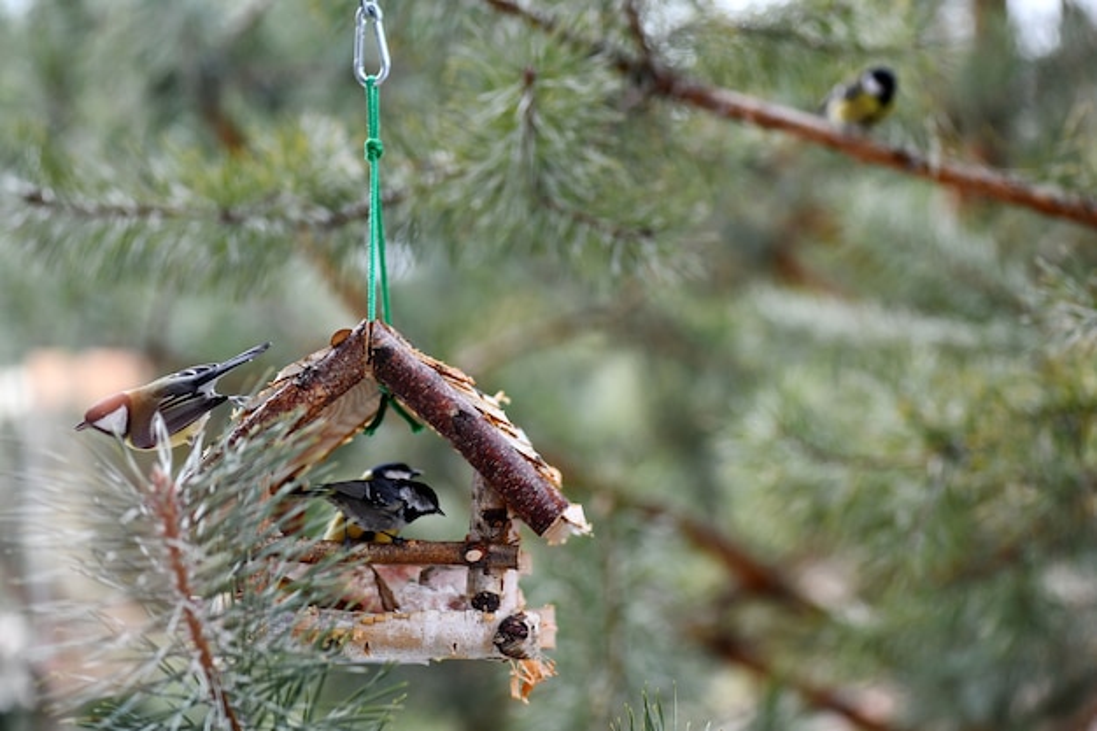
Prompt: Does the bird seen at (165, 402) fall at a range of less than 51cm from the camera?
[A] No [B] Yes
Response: A

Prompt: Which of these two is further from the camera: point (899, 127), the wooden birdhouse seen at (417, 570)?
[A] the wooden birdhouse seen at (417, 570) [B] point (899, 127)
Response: B

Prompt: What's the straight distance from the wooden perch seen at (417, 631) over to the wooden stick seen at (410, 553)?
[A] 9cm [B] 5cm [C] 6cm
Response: B

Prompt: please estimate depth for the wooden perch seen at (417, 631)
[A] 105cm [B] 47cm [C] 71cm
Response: A

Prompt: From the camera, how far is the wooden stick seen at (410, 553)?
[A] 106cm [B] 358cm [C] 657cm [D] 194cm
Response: A

